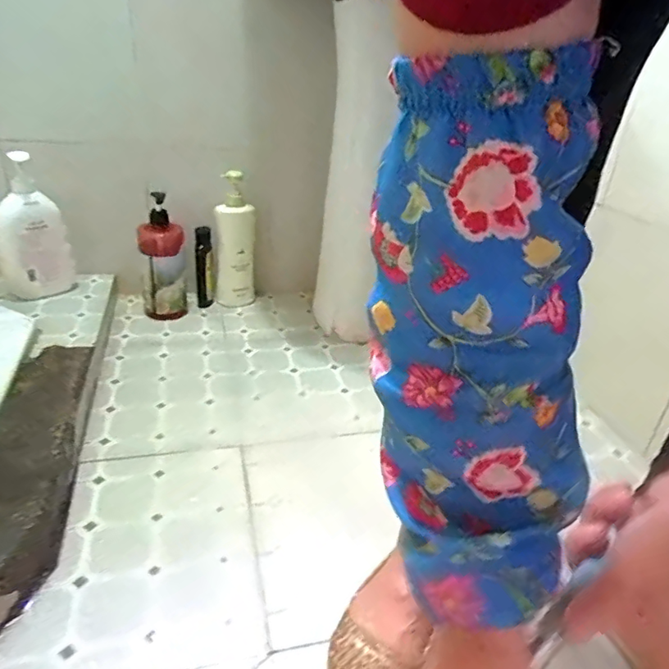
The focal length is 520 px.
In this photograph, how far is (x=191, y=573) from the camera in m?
0.552

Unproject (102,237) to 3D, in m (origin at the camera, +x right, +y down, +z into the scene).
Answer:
(-0.430, -0.180, 0.971)

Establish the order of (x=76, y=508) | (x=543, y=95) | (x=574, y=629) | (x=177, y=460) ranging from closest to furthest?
(x=543, y=95) < (x=574, y=629) < (x=76, y=508) < (x=177, y=460)

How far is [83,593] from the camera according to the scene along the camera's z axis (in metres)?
0.519

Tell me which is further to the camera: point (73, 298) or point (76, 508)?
point (73, 298)

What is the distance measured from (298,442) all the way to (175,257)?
435mm

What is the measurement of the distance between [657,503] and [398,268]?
21.0cm

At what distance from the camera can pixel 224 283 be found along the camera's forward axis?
1038 millimetres

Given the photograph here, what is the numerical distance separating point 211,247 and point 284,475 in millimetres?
499

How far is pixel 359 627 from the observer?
19.03 inches

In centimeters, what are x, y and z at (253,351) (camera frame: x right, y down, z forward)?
(-14.4, 3.0, 93.2)

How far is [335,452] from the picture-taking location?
2.436 ft

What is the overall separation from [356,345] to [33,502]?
0.577 meters

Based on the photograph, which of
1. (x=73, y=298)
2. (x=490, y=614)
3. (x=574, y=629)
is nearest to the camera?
(x=490, y=614)

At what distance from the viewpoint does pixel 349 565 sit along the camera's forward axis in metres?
0.591

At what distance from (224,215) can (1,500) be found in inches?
24.21

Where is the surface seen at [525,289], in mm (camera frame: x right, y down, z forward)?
(75, -18, 206)

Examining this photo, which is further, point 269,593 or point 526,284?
point 269,593

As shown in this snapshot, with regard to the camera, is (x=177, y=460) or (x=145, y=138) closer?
(x=177, y=460)

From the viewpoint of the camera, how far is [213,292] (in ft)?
3.392

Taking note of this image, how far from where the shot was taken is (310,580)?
56.8cm

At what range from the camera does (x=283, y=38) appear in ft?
3.225

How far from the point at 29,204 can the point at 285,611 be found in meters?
0.704
